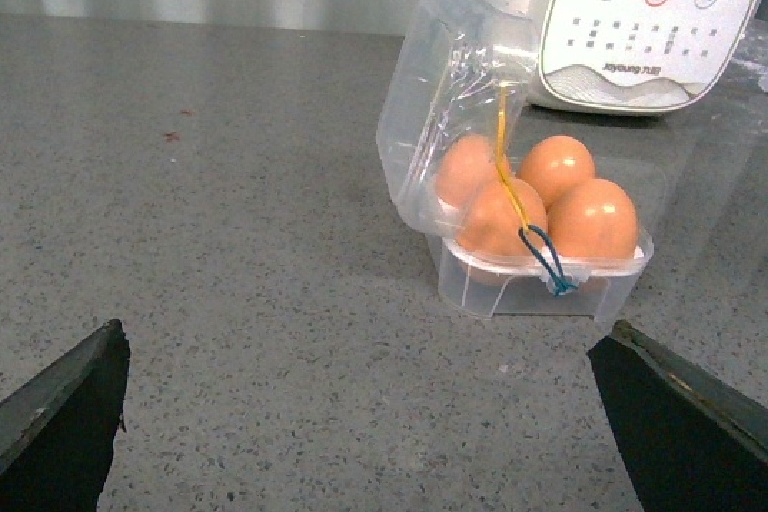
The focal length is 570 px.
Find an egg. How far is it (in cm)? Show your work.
Location: (594, 216)
Edges: (593, 179), (593, 258)
Apparent span = 258 - 179 = 79 px
Actual span: about 3.8 cm
Depth = focal length * actual span / apparent span = 570 * 3.8 / 79 = 27.4 cm
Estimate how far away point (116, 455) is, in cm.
19.9
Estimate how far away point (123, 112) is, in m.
0.471
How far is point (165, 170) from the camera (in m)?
0.385
